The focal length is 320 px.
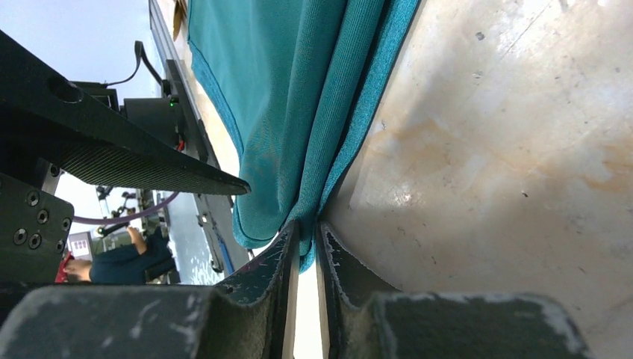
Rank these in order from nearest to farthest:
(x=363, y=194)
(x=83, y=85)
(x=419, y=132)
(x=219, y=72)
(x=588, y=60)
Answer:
1. (x=588, y=60)
2. (x=419, y=132)
3. (x=363, y=194)
4. (x=219, y=72)
5. (x=83, y=85)

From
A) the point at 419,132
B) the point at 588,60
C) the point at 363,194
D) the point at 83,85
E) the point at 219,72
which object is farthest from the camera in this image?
the point at 83,85

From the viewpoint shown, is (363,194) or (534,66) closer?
(534,66)

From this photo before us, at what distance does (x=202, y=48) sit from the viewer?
0.290 m

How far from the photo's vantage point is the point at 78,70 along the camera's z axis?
589 millimetres

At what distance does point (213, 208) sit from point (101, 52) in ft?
1.516

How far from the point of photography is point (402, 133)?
0.100 m

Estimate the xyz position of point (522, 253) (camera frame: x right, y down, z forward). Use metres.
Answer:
(0.047, 0.016, 0.073)

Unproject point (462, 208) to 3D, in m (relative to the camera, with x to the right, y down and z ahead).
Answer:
(0.039, 0.007, 0.086)

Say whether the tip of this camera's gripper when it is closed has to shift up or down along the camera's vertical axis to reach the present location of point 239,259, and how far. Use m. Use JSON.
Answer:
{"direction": "down", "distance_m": 0.049}

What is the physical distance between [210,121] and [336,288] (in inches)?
10.98

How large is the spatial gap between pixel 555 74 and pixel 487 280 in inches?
1.99

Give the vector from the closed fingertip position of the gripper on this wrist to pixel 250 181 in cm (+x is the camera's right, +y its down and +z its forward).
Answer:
(-3.1, -2.1, 2.4)

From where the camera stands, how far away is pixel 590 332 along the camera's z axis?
6.4 cm

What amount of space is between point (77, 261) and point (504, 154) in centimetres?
334.2

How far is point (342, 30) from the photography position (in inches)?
4.10

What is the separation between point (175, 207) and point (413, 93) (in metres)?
0.632

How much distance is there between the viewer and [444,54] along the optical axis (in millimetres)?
83

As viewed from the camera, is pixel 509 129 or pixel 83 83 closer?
pixel 509 129

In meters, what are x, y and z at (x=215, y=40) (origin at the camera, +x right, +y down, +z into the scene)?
(-0.080, -0.111, 0.253)

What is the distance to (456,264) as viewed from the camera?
90mm

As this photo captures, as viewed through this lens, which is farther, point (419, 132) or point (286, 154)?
point (286, 154)

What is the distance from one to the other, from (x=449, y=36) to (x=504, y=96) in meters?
0.022

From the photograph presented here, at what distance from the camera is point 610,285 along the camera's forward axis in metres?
0.060

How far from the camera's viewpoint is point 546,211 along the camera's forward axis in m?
0.068

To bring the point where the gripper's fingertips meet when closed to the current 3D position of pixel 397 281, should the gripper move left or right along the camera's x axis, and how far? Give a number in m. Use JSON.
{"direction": "right", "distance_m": 0.032}

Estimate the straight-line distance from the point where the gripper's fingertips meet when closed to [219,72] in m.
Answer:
0.170
